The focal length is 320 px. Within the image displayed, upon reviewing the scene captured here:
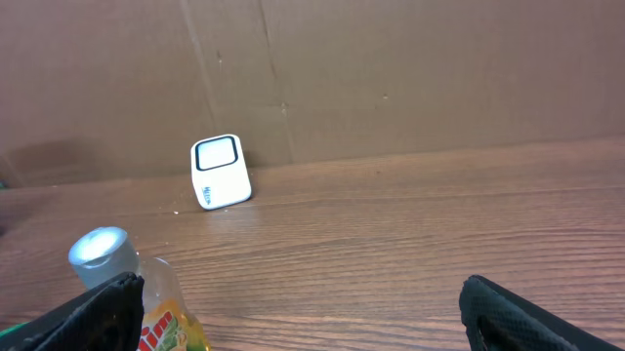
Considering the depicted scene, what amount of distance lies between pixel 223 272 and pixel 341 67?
1.290 feet

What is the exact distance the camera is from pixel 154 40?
0.59 metres

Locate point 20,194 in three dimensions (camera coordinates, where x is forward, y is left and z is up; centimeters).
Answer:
(76.5, 70.4, -5.0)

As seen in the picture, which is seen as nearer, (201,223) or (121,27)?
(201,223)

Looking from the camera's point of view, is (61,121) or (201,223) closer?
(201,223)

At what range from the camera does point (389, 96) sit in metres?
0.57

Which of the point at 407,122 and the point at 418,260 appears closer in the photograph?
the point at 418,260

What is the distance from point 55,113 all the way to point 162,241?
488 mm

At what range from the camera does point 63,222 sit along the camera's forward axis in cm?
58.6

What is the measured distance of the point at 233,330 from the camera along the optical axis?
309 millimetres

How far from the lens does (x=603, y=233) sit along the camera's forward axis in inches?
13.62

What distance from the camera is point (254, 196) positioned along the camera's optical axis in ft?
1.83

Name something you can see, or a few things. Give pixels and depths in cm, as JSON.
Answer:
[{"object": "brown cardboard wall", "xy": [391, 68], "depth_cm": 55.2}]

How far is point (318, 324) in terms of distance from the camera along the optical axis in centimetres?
30.0

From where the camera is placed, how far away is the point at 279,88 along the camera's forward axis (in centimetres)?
60.0

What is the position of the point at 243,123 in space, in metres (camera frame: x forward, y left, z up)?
(0.645, 0.134, 0.104)

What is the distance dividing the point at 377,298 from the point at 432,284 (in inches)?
2.31

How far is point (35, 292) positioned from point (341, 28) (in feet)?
1.94
